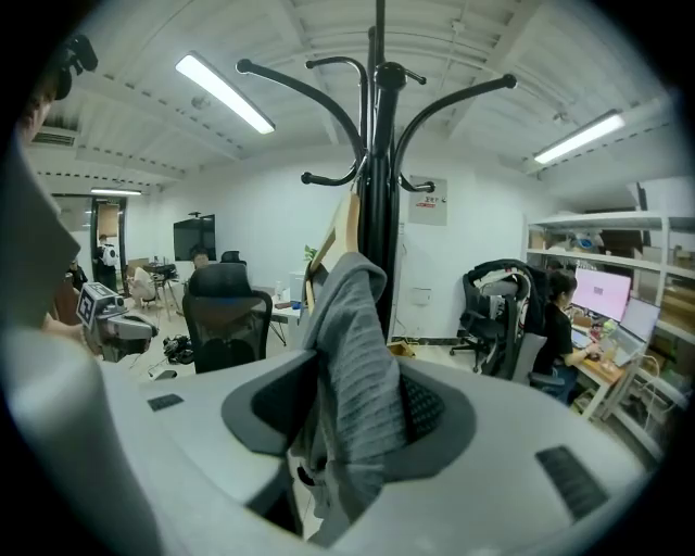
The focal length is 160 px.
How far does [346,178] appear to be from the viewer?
222mm

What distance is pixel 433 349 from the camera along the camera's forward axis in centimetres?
188.7

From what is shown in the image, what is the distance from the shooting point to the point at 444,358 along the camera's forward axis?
1667 millimetres

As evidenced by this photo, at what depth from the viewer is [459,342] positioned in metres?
1.914

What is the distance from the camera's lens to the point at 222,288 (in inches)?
28.28

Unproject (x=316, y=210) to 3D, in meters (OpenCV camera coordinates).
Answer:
(-0.428, -0.872, 2.054)

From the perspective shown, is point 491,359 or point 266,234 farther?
point 266,234

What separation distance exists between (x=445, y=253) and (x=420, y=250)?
12.36 inches

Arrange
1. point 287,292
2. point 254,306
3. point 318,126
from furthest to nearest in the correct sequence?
1. point 318,126
2. point 287,292
3. point 254,306

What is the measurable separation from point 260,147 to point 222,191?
987 mm

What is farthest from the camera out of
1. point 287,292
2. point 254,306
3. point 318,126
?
point 318,126

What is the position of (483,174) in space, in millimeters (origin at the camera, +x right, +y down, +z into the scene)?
(1734, -1313, 1552)

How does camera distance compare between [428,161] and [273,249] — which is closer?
[428,161]

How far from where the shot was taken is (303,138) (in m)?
1.927

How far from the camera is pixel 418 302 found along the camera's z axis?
6.206 feet

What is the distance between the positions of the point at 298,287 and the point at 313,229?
1.078 metres

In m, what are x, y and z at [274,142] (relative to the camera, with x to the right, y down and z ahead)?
(-1.148, -2.050, 1.979)

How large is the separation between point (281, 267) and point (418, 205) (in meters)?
1.957

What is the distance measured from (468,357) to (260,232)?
3271 millimetres

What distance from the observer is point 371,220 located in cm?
19.4

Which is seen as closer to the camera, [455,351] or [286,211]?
[455,351]

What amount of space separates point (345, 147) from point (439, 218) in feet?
5.067

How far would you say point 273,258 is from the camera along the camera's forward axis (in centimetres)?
223.4
